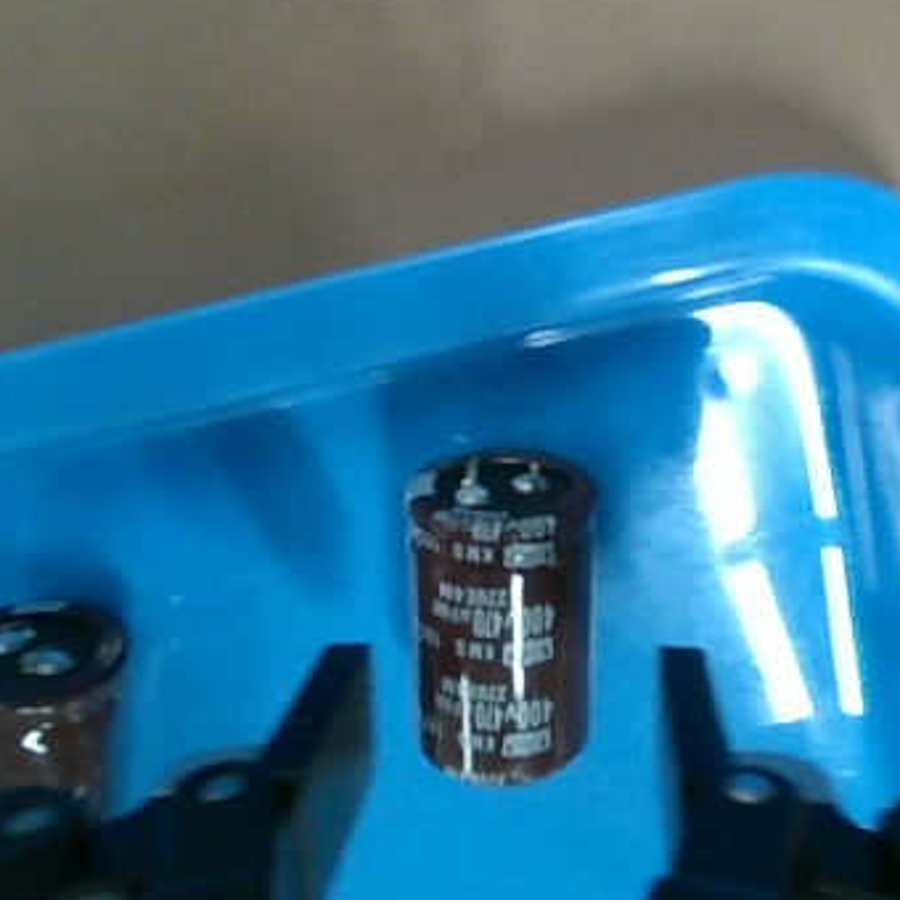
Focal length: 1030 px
How close are the fingertips to the brown capacitor, distance-wise? (Unit: metres)
0.032 meters
